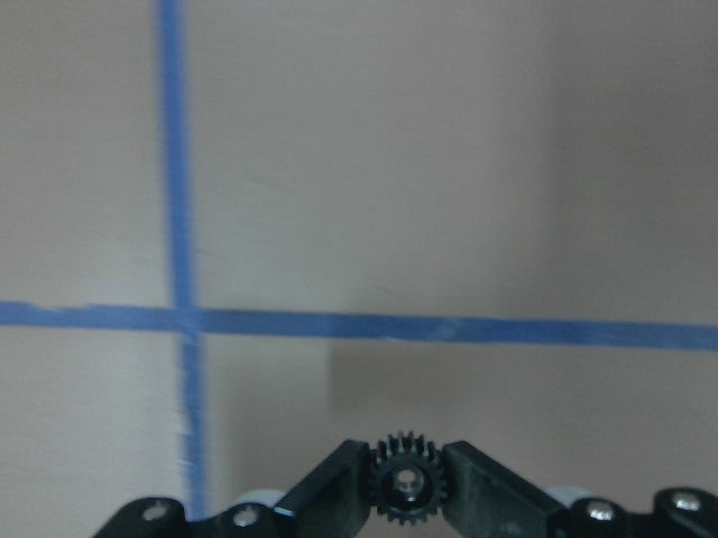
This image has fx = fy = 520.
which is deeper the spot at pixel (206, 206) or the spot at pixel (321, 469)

spot at pixel (206, 206)

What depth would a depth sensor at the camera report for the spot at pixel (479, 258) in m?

0.21

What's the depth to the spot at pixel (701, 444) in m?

0.21

